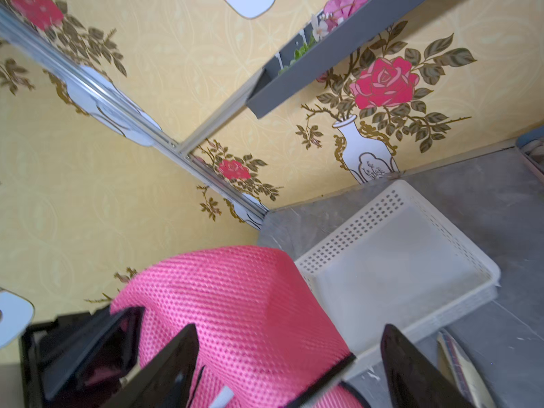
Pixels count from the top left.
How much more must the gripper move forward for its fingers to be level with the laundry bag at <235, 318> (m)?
0.043 m from the fingertips.

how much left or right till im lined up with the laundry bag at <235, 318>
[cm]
It comes to 3.5 cm left.

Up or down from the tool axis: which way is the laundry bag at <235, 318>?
Shift down.

